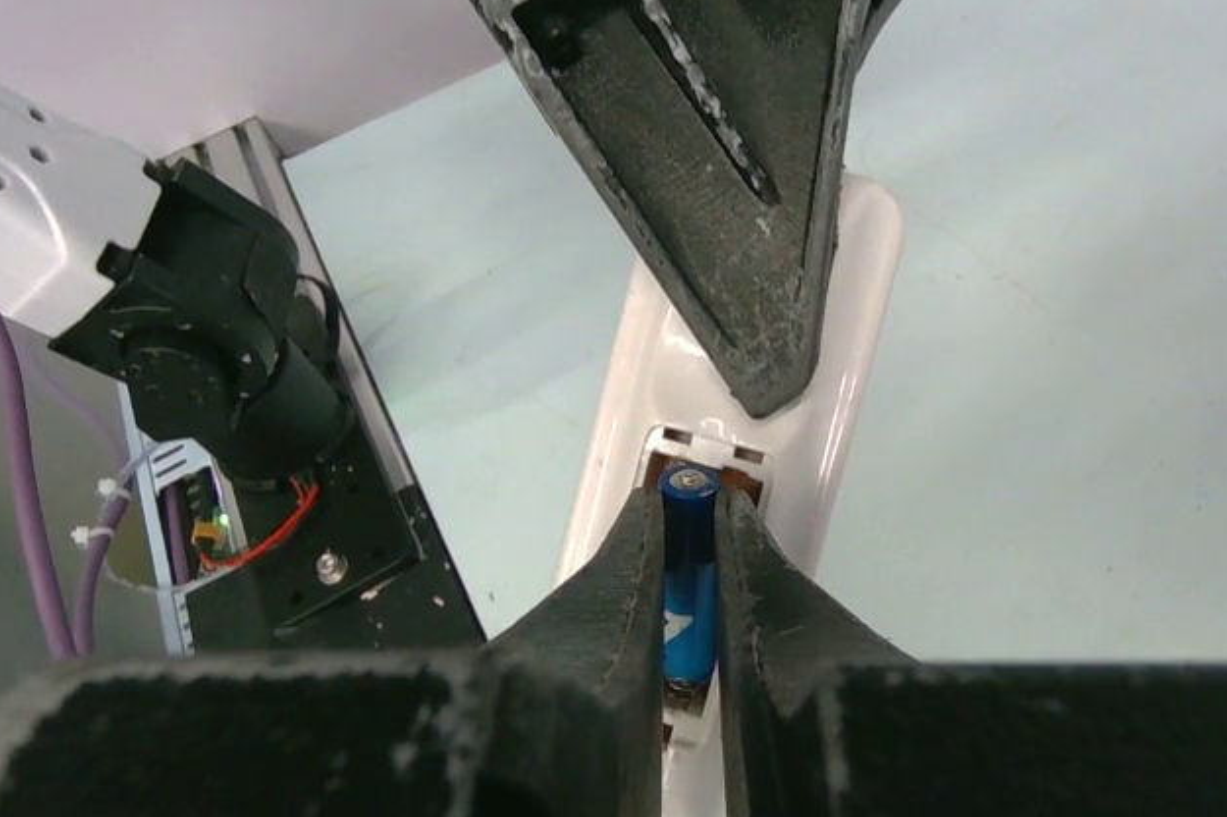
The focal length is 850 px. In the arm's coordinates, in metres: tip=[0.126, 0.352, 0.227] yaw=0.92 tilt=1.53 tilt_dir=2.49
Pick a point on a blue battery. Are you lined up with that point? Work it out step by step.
Blue battery: at (686, 482)
Going straight down, the gripper lands at: (786, 789)
Offset right in the picture ≈ 0.000 m
Offset up in the picture ≈ -0.002 m
Picture right, in the arm's axes = (cos(yaw), sin(yaw)) = (cos(0.92), sin(0.92)) = (0.606, 0.796)
Picture up, in the arm's axes = (-sin(yaw), cos(yaw)) = (-0.796, 0.606)
Move = offset right × picture right + offset up × picture up = 0.000 × (0.606, 0.796) + (-0.002) × (-0.796, 0.606) = (0.002, -0.001) m
Goal = tip + move = (0.126, 0.352) + (0.002, -0.001) = (0.128, 0.351) m
Distance to move = √(0.002² + (-0.001)²) = 0.002 m
Lined up (within 0.02 m)? 0.002 < 0.02, so yes
